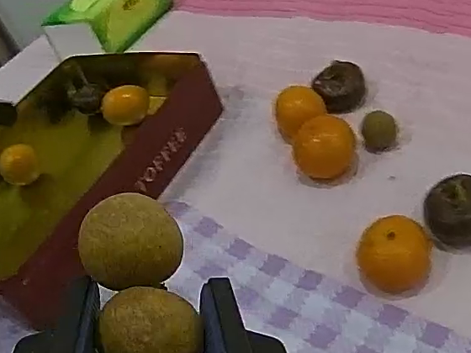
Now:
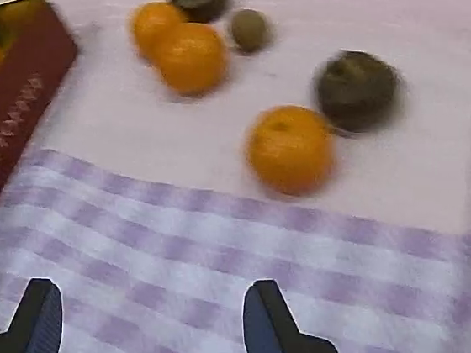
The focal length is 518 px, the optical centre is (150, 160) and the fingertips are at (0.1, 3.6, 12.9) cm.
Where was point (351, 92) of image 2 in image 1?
[457, 214]
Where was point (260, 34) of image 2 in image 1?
[388, 137]
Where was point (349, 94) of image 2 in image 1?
[454, 215]
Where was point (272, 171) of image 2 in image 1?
[375, 270]
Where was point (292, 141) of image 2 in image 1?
[397, 248]
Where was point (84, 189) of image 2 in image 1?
[211, 247]
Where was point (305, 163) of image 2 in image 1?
[404, 269]
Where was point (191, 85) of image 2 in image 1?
[320, 172]
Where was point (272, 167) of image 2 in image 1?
[376, 268]
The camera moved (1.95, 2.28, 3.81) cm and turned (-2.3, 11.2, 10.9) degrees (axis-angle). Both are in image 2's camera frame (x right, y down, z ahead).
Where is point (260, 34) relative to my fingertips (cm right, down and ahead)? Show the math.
Match in image 1: (388, 137)
Lens distortion: large, but it mostly cancels out here
Corrected for the turn = (388, 137) rotated by (2.3, -11.2, -10.9) degrees = (266, 86)
Parallax in y = 86 - 34 = 52 px
Pixels from centre = 86 - 160 = -74 px
Depth = (focal length * move down - pixels from centre * move ahead) / parallax = (518 * 2.28 - (-74) * 3.81) / 52 = (1181.04 - (-281.94)) / 52 = 1462.98 / 52 = 28.1 cm
Right of the camera ~ 6.2 cm
Down from the camera ~ -7.1 cm
From the fingertips = (right, down, depth) - fingertips = (6.2, -7.1, 28.1) - (0.1, 3.6, 12.9) = (6.1, -10.7, 15.2) cm
Would the fingertips close on that exact spot? no
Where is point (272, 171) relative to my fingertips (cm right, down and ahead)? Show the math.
Match in image 1: (375, 270)
Lens distortion: too large to triangulate
Depth by eye ~ 21.7 cm
Right of the camera = (x - centre x) * depth / focal length = (272 - 150) * 21.7 / 518 = 5.1 cm
Down from the camera = (y - centre y) * depth / focal length = (171 - 160) * 21.7 / 518 = 0.5 cm
From the fingertips = (right, down, depth) - fingertips = (5.1, 0.5, 21.7) - (0.1, 3.6, 12.9) = (5.0, -3.1, 8.8) cm
Would the fingertips close on that exact spot? no
